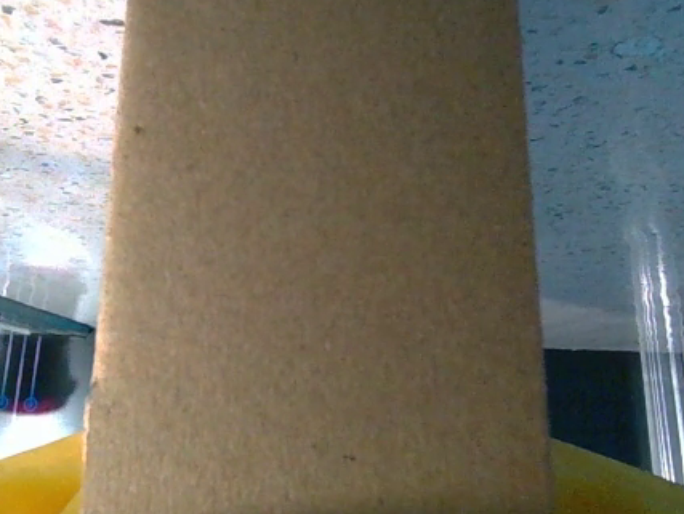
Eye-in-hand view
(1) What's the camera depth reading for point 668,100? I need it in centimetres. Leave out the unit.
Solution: 13.3
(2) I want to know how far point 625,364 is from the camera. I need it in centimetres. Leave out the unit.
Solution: 83.2
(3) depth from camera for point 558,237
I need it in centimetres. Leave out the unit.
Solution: 24.8
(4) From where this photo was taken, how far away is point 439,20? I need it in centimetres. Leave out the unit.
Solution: 6.2
